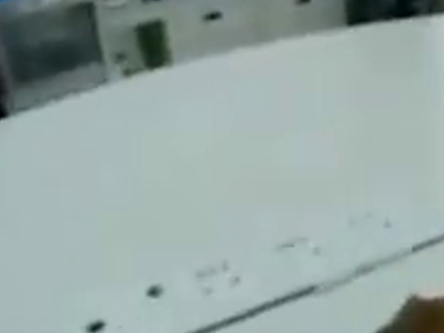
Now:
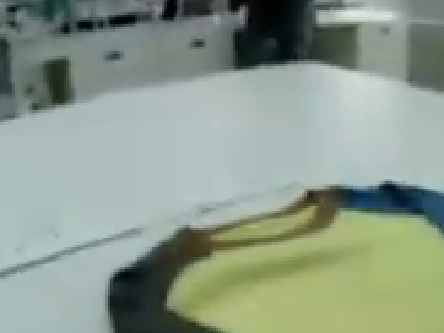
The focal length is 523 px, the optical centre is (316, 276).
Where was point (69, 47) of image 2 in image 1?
[163, 10]
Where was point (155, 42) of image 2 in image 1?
[256, 1]
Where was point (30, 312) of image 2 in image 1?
out of view
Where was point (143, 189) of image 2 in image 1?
[301, 198]
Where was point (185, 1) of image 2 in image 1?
out of view
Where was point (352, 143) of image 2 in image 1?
out of view
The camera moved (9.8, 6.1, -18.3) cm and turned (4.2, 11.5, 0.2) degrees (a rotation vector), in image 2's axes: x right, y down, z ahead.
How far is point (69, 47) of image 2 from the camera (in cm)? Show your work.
Match in image 1: (163, 10)
Lens distortion: too large to triangulate
Depth by eye ≈ 192.6 cm
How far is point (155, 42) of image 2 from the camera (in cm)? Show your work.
Match in image 1: (256, 1)
Lens distortion: too large to triangulate
Depth by eye ≈ 213.7 cm
